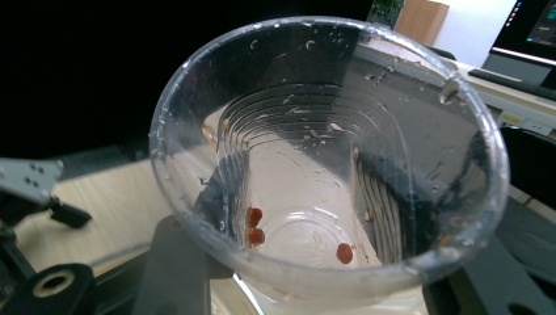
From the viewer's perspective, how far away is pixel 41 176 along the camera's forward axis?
26.9cm

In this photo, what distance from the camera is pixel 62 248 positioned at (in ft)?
1.157

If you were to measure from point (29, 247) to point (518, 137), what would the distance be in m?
1.037

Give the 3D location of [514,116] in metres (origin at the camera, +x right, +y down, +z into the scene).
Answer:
(1.005, -0.174, 1.198)

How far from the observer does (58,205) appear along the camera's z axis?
1.152 ft

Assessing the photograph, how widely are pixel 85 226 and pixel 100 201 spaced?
0.050 m

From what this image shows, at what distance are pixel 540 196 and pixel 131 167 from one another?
99.4 cm

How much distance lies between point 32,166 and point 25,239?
149 millimetres

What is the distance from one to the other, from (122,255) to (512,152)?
3.106ft

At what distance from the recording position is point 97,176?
46.9cm

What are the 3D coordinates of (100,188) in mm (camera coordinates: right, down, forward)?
(-280, 49, 448)

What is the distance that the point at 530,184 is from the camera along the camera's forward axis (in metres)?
0.765

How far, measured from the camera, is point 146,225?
1.321 feet

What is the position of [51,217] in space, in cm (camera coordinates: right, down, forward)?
(-27.7, 7.4, 34.8)

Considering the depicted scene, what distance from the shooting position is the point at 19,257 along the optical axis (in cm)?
26.5

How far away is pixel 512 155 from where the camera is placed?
2.553ft

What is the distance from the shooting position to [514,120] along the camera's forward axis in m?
1.201
